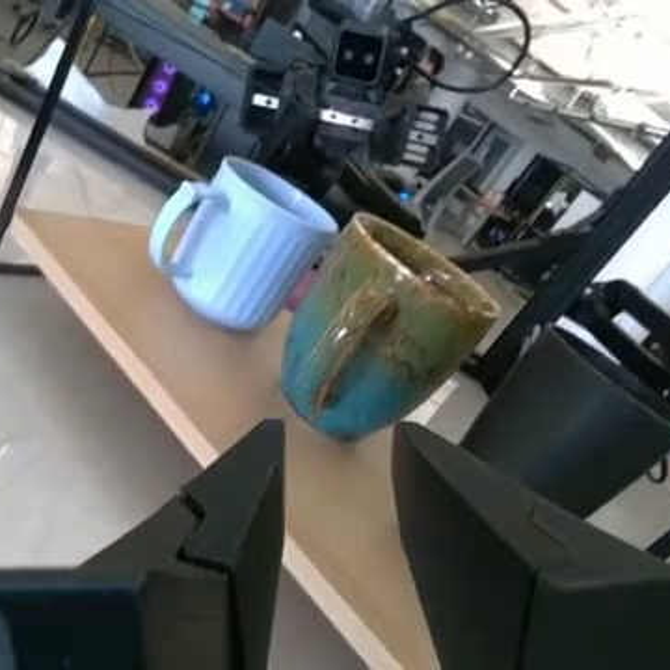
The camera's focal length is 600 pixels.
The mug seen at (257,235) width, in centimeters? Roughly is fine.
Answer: roughly 9 cm
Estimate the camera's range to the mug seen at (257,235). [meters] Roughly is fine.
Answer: roughly 0.36 m
